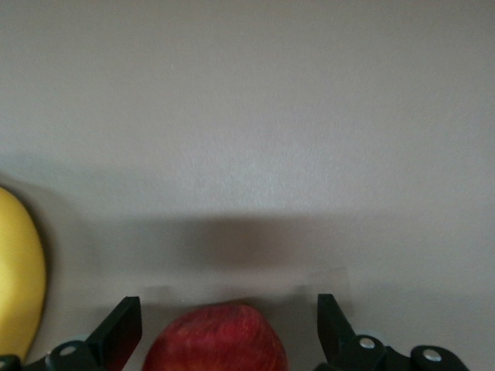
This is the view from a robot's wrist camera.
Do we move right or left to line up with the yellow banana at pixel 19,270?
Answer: left
